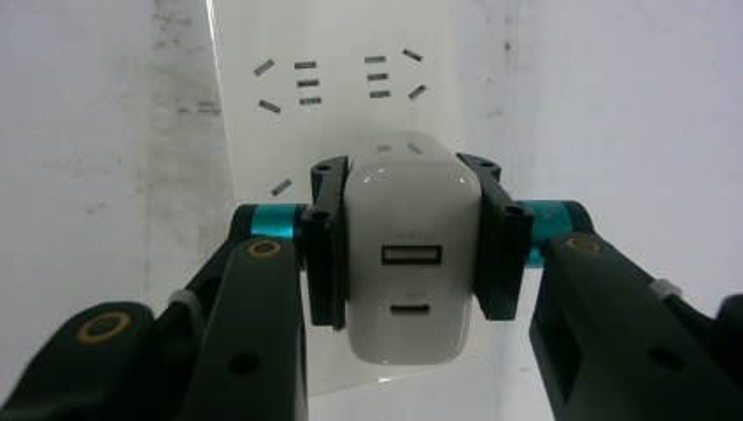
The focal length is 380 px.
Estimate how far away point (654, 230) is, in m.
0.196
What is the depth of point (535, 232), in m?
0.086
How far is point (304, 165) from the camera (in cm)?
13.5
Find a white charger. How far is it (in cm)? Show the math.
Location: (410, 197)
Endpoints: (349, 248), (475, 248)
Apparent size = 475 - 349 = 126 px
Actual size: about 3.0 cm
Distance from the camera = focal length * actual size / apparent size = 380 * 3.0 / 126 = 9.0 cm
